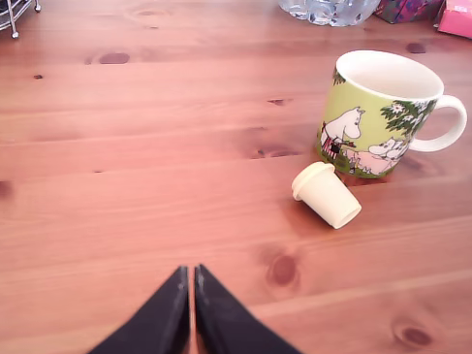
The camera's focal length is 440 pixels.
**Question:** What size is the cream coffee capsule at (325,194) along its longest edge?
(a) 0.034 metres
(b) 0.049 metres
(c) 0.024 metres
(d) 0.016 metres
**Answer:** (b) 0.049 metres

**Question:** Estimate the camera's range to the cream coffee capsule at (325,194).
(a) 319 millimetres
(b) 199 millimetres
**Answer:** (a) 319 millimetres

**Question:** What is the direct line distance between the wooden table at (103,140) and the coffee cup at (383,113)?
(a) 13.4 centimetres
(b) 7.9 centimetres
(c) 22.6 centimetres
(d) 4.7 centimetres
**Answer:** (c) 22.6 centimetres

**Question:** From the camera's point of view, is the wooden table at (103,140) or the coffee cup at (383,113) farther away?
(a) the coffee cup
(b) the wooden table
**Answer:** (b) the wooden table

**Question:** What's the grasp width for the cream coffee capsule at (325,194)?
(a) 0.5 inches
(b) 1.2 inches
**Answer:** (b) 1.2 inches

